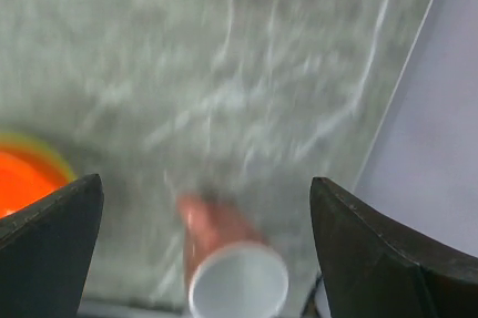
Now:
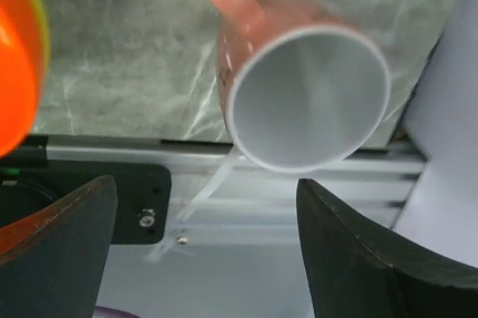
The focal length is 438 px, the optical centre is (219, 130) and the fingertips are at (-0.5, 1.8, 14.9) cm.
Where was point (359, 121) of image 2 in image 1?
[271, 299]
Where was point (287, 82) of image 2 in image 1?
[229, 277]
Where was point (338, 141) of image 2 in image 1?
[258, 311]
